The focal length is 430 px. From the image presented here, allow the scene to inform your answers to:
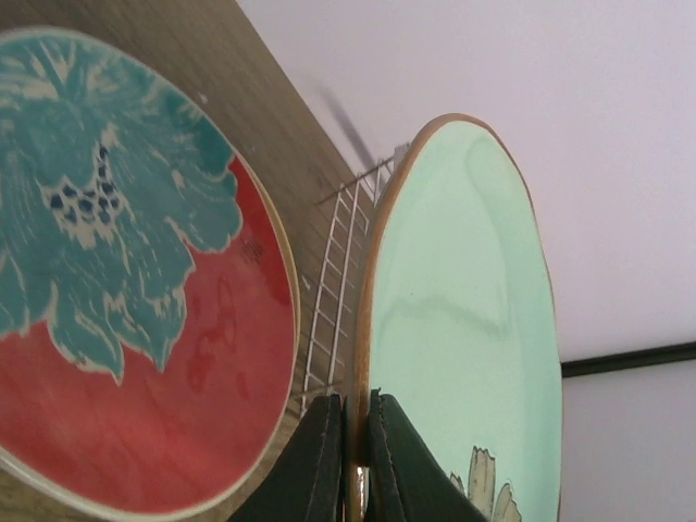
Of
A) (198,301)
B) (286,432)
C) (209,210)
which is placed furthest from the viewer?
(286,432)

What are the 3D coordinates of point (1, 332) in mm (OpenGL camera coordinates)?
(-110, -21, -133)

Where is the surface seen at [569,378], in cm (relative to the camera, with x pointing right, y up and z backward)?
(50.2, -26.5, -98.0)

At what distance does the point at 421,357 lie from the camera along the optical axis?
140mm

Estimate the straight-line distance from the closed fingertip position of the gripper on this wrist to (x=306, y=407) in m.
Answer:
0.278

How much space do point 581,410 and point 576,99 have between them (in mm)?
716

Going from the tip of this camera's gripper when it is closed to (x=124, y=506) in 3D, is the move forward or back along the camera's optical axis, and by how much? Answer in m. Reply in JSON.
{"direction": "forward", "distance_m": 0.049}

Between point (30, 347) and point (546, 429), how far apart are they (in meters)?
0.232

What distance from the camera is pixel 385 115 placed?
53.2 cm

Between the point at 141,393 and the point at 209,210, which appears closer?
the point at 141,393

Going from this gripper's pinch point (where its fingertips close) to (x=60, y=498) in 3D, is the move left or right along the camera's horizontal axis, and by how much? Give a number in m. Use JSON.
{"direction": "left", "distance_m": 0.088}

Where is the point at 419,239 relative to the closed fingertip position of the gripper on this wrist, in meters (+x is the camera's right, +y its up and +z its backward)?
(0.021, 0.043, -0.044)

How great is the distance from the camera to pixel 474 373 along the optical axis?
6.89 inches

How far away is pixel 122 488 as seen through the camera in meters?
0.148

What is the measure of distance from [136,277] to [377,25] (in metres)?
0.384

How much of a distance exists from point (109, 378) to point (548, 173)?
0.573 m

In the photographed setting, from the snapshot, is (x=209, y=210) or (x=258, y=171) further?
(x=258, y=171)

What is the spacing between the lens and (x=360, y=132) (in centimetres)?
55.3

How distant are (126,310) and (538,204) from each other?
58.3 centimetres

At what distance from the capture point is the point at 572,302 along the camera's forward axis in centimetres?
80.3

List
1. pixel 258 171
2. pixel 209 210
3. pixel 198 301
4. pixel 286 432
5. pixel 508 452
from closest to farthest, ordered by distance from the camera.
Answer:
pixel 508 452, pixel 198 301, pixel 209 210, pixel 286 432, pixel 258 171

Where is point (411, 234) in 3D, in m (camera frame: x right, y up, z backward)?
(0.019, 0.010, -0.134)

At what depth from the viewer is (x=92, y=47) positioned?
189mm

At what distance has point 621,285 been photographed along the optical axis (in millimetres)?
750

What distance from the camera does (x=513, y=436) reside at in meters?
0.200

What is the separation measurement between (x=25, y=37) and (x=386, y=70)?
39.1cm
